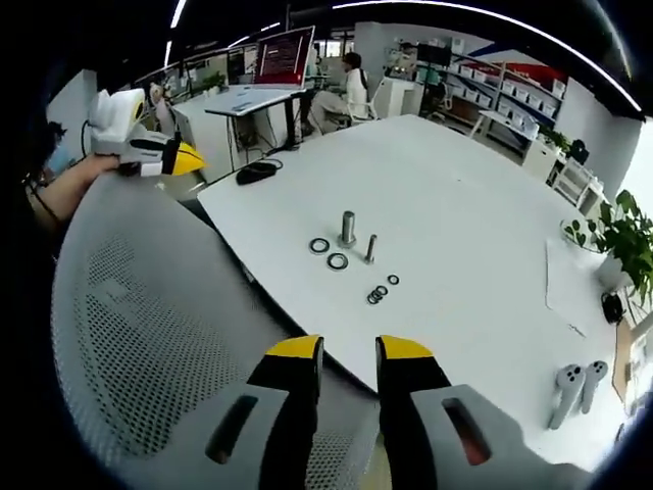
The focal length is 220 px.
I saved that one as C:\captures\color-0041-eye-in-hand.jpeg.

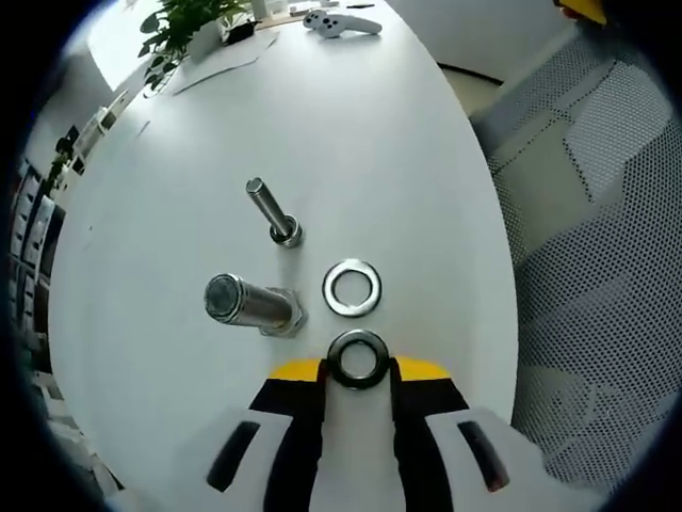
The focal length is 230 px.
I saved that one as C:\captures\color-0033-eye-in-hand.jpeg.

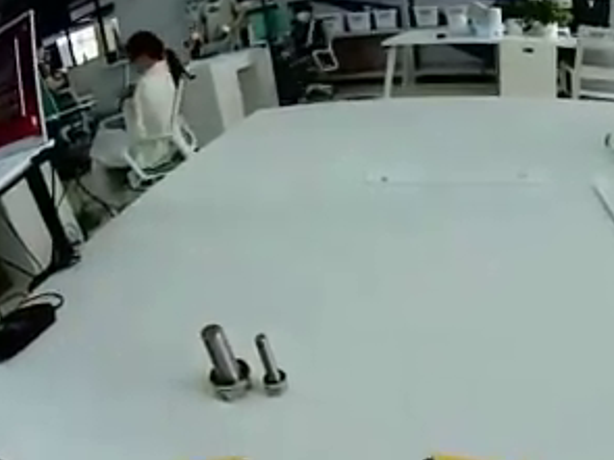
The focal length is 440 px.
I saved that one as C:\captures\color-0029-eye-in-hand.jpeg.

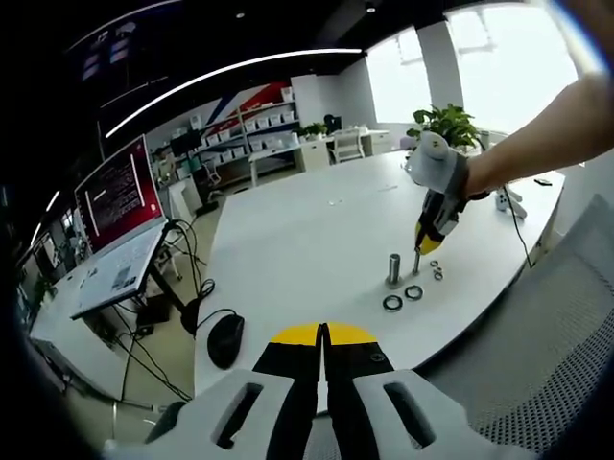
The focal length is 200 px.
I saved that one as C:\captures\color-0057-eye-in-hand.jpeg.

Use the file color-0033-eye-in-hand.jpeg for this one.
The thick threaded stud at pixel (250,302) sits 8.0 cm from the camera.
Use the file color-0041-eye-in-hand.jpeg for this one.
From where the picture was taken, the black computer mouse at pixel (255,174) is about 50.0 cm away.
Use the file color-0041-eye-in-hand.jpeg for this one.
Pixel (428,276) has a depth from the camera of 34.2 cm.
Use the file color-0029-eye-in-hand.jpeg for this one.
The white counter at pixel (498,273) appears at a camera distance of 43.8 cm.
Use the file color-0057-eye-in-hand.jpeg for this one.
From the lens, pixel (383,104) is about 351.2 cm away.
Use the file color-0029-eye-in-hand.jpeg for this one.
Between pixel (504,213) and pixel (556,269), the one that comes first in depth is pixel (556,269).
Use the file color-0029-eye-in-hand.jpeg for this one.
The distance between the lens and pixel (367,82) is 507.1 cm.
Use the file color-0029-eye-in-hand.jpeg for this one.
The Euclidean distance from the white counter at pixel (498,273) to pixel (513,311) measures 6.4 cm.
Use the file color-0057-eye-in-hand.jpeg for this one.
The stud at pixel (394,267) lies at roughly 33.8 cm from the camera.
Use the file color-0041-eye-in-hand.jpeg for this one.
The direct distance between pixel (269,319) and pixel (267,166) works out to 39.6 cm.
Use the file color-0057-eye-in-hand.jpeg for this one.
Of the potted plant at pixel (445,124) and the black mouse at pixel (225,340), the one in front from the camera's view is the black mouse.
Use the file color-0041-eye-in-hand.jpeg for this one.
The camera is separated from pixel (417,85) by 301.3 cm.
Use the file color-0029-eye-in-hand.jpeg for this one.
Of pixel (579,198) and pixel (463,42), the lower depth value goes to pixel (579,198).
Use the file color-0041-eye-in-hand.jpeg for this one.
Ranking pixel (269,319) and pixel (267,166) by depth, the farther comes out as pixel (267,166).
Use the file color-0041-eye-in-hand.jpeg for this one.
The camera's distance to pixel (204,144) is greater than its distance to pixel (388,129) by 80.5 cm.
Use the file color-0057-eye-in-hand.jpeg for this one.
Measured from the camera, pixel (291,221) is 67.5 cm away.
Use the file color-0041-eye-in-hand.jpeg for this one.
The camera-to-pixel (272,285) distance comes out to 32.3 cm.
